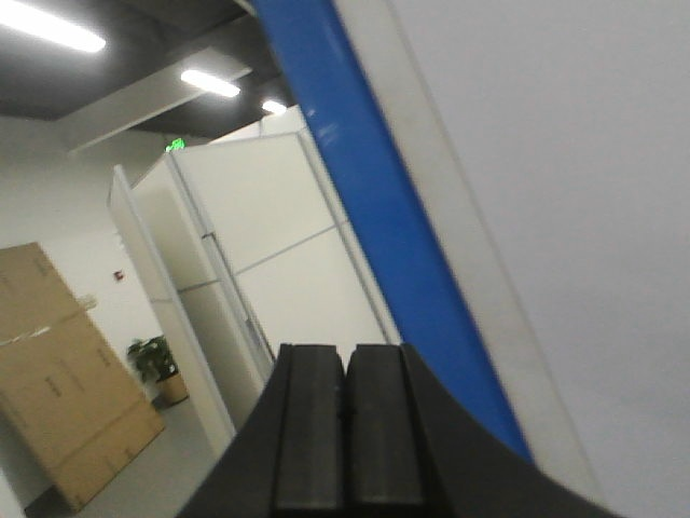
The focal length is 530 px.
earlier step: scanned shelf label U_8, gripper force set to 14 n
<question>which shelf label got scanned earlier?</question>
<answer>the scanned shelf label was U_8.</answer>
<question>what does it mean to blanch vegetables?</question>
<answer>boil briefly, then chill in ice water</answer>
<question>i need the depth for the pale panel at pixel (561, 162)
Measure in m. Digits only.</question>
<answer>0.265</answer>
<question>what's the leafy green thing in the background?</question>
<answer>it's a potted plant.</answer>
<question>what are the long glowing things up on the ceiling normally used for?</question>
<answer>they're used to light up the room.</answer>
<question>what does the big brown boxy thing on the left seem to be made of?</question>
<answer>cardboard, by the look of it</answer>
